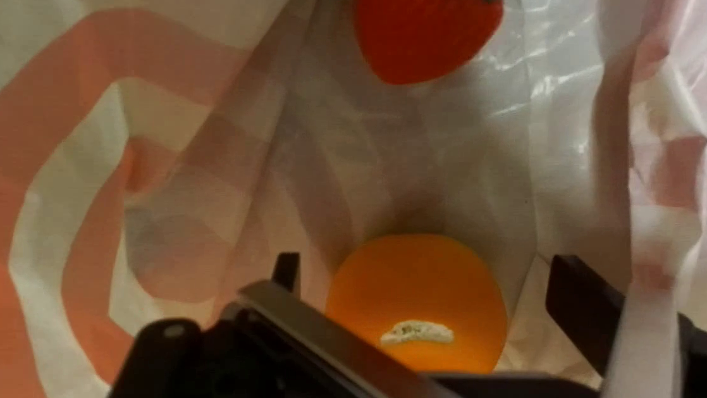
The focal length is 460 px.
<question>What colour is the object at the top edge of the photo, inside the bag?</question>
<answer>It is red.</answer>
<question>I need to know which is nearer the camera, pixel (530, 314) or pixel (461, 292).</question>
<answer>pixel (461, 292)</answer>
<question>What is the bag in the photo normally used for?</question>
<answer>Carrying or holding items</answer>
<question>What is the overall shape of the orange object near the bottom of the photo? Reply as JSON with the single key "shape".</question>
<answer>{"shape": "round"}</answer>
